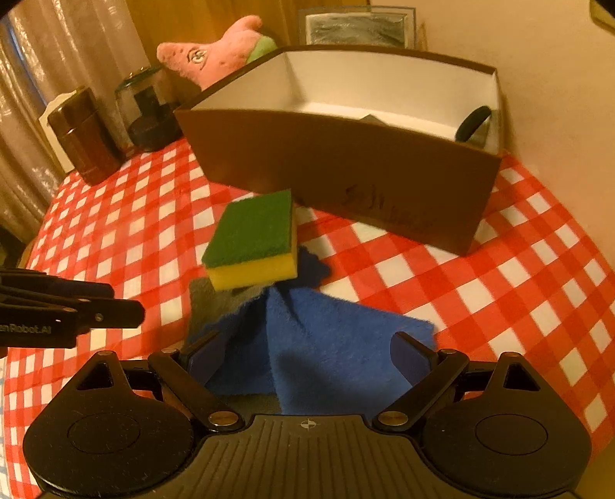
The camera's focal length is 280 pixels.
Say the depth of point (298, 219). Answer in centimetres.
30.8

Is the camera closer to point (271, 96) than to point (450, 89)?
no

How much distance separates the camera from point (433, 408)? Answer in centimetres.
6.1

